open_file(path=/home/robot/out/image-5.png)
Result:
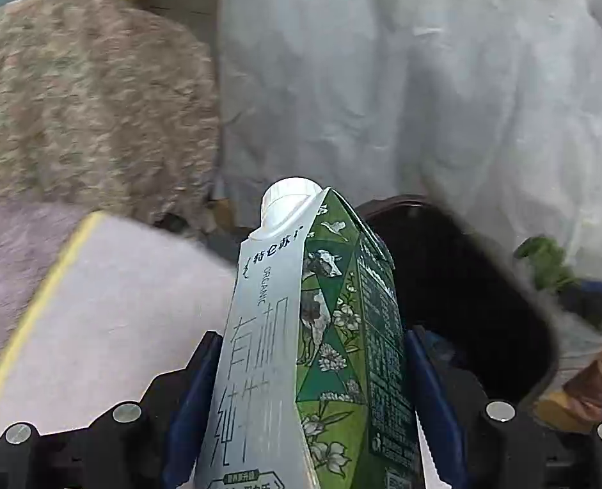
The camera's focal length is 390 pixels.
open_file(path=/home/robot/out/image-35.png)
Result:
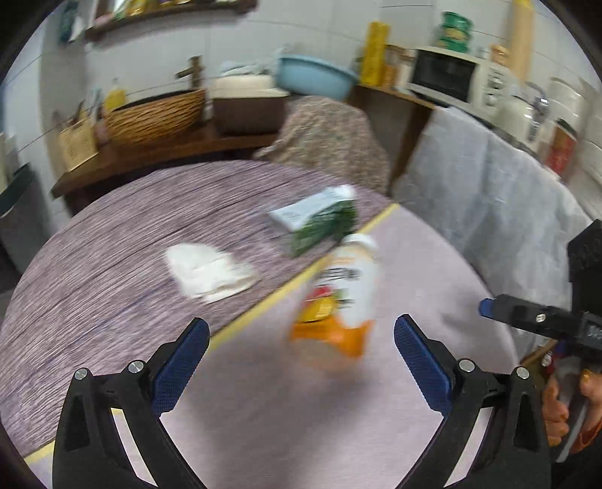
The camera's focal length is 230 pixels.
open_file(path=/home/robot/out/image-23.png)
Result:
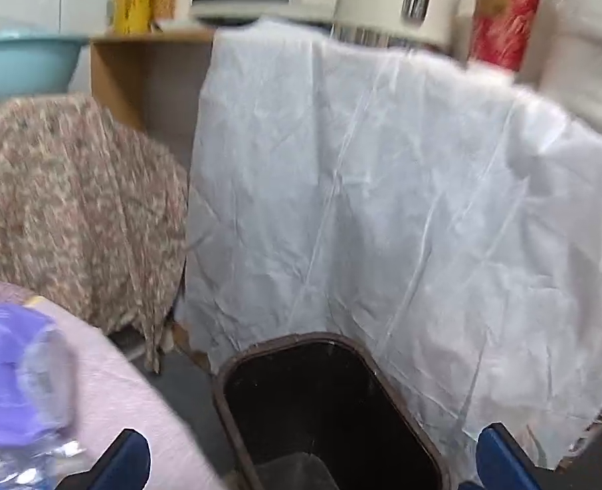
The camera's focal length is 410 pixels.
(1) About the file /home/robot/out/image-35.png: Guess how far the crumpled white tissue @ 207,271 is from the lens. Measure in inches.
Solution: 8.3 inches
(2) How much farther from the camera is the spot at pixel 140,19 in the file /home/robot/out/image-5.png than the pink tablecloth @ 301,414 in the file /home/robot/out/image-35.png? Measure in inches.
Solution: 18.5 inches
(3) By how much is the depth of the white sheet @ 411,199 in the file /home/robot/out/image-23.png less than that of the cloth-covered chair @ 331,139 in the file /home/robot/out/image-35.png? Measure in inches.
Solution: 10.2 inches
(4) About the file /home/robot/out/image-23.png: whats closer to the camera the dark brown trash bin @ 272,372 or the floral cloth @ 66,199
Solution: The dark brown trash bin
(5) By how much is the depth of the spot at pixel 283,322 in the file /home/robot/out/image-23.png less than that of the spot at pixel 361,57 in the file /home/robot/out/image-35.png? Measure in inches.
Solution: 6.2 inches
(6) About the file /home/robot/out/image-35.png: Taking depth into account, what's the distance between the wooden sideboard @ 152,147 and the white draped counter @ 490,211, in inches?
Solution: 38.9 inches
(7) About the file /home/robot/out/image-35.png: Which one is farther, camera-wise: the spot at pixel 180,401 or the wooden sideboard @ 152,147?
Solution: The wooden sideboard @ 152,147
